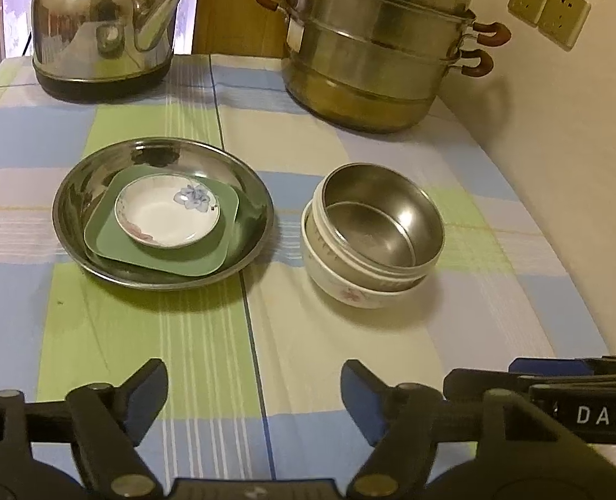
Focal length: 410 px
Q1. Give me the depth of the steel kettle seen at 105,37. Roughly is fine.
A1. around 0.45 meters

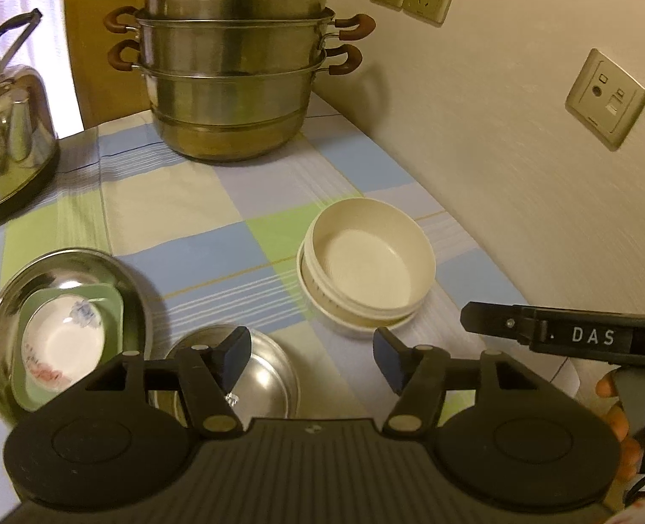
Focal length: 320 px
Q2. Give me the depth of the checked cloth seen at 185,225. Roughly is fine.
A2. around 0.36 meters

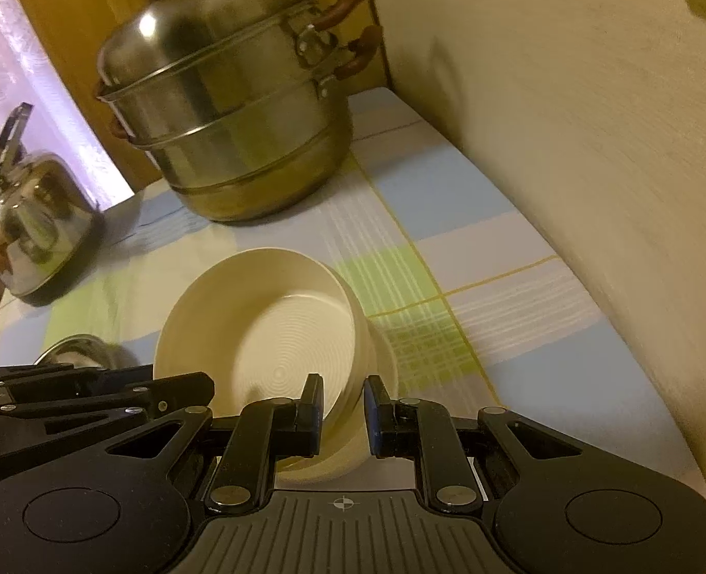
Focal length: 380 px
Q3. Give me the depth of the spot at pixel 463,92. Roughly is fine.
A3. around 0.40 meters

